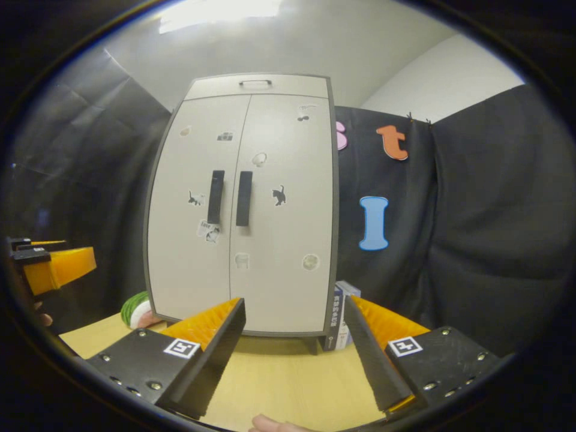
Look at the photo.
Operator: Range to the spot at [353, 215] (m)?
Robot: 0.94 meters
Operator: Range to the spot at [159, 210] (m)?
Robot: 0.44 meters
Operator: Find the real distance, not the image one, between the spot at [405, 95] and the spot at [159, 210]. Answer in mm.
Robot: 2100 millimeters
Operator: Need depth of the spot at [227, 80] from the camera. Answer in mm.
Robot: 509 millimeters
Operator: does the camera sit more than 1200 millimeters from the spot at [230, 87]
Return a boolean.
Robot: False
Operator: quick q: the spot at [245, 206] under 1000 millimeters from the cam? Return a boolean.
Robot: True
